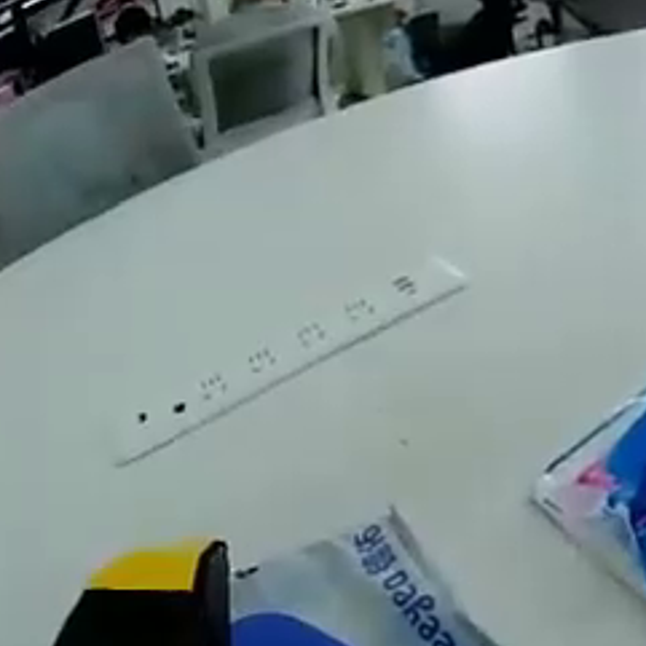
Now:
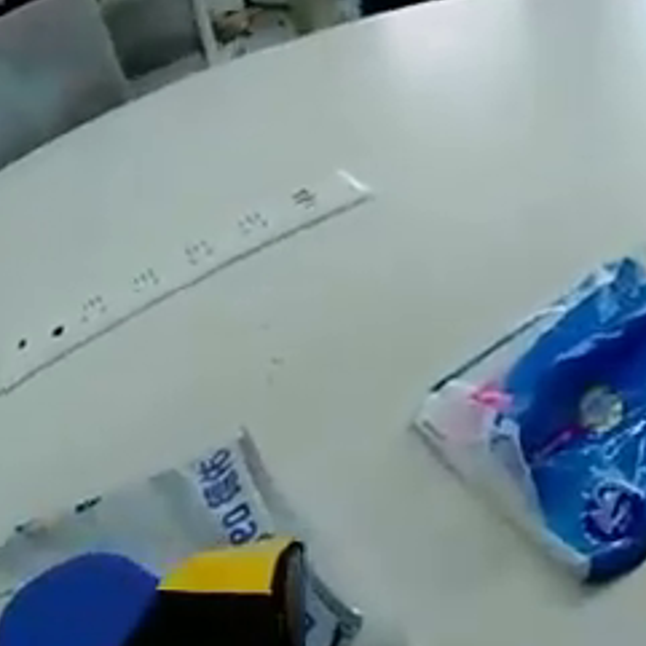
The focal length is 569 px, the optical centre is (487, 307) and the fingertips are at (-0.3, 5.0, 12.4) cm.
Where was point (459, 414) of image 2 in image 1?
[576, 495]
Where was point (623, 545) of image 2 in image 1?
out of view
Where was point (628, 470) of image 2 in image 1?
out of view
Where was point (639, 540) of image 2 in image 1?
out of view
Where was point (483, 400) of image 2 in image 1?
[592, 481]
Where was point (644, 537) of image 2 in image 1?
out of view
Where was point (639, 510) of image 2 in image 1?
out of view
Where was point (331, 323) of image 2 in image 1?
[448, 408]
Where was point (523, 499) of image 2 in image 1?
[630, 560]
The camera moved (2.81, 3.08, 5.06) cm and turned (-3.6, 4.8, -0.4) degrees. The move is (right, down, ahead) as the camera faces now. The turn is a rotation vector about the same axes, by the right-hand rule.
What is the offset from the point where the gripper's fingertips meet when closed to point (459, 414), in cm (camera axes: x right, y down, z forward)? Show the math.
In image 1: (576, 495)
Lens distortion: small
With the camera's turn undone = (576, 495) rotated by (3.6, -4.8, 0.4) degrees = (525, 455)
Parallax in x = 525 - 459 = 66 px
Pixels from centre = 525 - 487 = 38 px
Depth = (focal length · move right - pixels from centre · move ahead) / parallax = (569 · 2.81 - 38 · 5.06) / 66 = (1598.89 - 192.28) / 66 = 1406.61 / 66 = 21.3 cm
Right of the camera = (x - centre x) · depth / focal length = (459 - 487) · 21.3 / 569 = -1.0 cm
Down from the camera = (y - centre y) · depth / focal length = (414 - 307) · 21.3 / 569 = 4.0 cm
Offset = (right, down, depth) - fingertips = (-1.0, 4.0, 21.3) - (-0.3, 5.0, 12.4) = (-0.7, -1.0, 8.9) cm
If I closed now, would that point be between the fingertips? no
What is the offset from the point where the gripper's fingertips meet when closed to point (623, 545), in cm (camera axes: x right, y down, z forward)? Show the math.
In image 1: out of view, so can't triangulate
Depth by eye ≈ 17.0 cm
Right of the camera ≈ 4.4 cm
Down from the camera ≈ 7.7 cm
Offset = (right, down, depth) - fingertips = (4.4, 7.7, 17.0) - (-0.3, 5.0, 12.4) = (4.7, 2.7, 4.6) cm
If I closed now, would that point be between the fingertips? no
